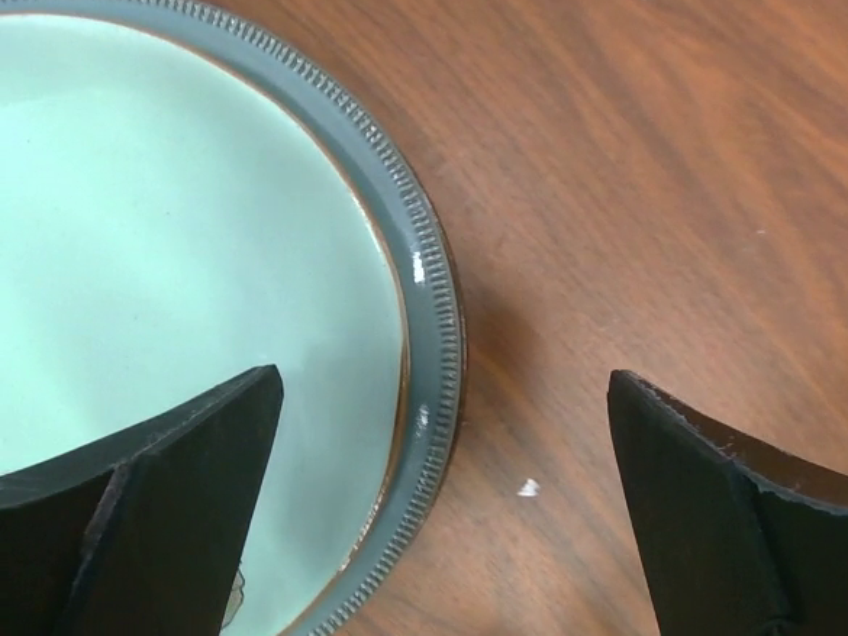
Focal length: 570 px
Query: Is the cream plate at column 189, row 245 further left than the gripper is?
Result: yes
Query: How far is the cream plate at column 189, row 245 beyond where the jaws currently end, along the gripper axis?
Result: roughly 1.6 inches
